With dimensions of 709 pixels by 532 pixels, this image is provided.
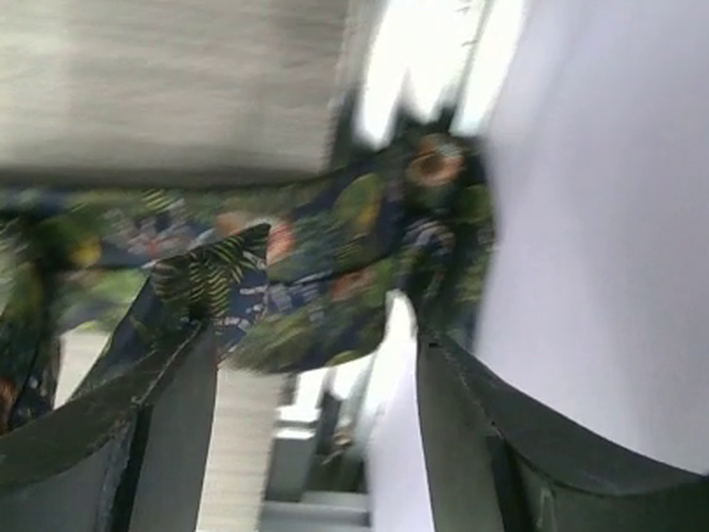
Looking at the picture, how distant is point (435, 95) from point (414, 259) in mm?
53

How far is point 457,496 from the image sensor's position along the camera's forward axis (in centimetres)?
10.1

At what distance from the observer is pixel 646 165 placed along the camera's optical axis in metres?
0.150

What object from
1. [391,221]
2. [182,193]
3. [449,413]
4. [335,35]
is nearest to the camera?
[449,413]

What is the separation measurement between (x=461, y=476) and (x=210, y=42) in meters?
0.119

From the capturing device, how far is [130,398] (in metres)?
0.097

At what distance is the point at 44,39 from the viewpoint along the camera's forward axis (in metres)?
0.162

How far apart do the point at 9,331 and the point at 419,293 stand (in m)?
0.129

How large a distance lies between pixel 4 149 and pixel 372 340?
0.424 ft

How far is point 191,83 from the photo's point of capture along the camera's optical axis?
17.2cm

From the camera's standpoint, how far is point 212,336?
136mm

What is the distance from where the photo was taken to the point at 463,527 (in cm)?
9.7

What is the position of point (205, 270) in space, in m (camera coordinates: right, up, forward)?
(-0.033, -0.001, 0.151)

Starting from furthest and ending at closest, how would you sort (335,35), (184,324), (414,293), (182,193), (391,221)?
(414,293)
(391,221)
(182,193)
(335,35)
(184,324)

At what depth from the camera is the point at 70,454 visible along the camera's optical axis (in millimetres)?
75

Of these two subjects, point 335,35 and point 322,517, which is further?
point 322,517

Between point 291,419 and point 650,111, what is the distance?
0.204 meters

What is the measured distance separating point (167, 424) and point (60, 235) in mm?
120

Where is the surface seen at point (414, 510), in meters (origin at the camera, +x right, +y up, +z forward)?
(0.026, -0.106, 0.300)

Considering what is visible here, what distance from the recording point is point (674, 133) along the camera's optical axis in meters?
0.141

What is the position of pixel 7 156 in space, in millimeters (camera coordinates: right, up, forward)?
(-96, 30, 184)

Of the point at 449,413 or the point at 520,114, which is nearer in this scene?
the point at 449,413
